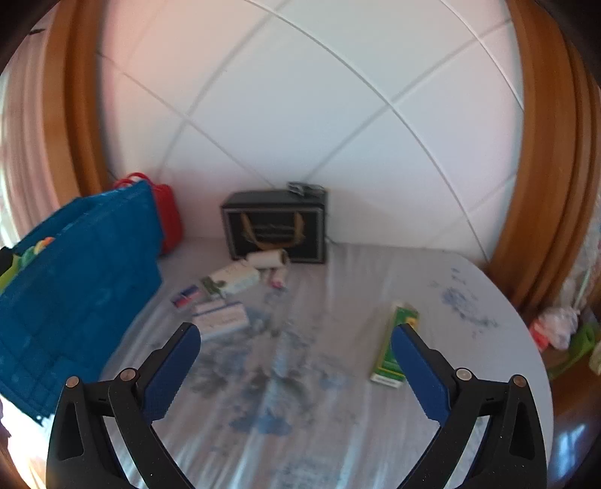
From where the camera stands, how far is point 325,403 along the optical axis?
1.017 ft

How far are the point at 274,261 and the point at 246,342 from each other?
0.219 meters

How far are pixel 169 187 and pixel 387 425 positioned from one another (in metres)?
0.828

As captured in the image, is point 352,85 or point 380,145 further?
point 380,145

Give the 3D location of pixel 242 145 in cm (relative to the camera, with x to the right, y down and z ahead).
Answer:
(-15.0, -30.4, 57.6)

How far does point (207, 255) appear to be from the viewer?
67.0cm

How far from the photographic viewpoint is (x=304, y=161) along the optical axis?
0.579m

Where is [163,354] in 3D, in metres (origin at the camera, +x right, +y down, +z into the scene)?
(-0.053, 0.039, 0.076)

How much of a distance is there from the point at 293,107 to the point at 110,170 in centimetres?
76.3

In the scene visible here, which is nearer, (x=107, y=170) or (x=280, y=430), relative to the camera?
(x=280, y=430)

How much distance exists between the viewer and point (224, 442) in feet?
0.831

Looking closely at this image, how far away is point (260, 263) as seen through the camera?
1.888 feet

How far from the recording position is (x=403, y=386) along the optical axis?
0.315 metres

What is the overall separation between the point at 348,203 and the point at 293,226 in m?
0.182

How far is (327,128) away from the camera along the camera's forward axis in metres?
0.519

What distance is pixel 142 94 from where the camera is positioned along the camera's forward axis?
492 millimetres

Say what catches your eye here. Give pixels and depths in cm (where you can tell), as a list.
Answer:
- tabletop (470,320): 40.3 cm
- blue crate (79,286)
- black bag (275,225): 55.8 cm
- green box (387,362): 31.3 cm

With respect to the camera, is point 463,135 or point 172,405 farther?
point 463,135
